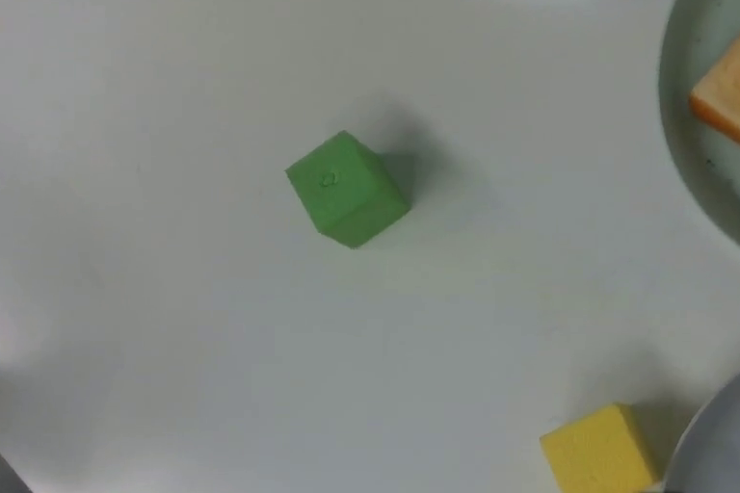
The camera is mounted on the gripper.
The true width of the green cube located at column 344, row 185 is 40 mm.
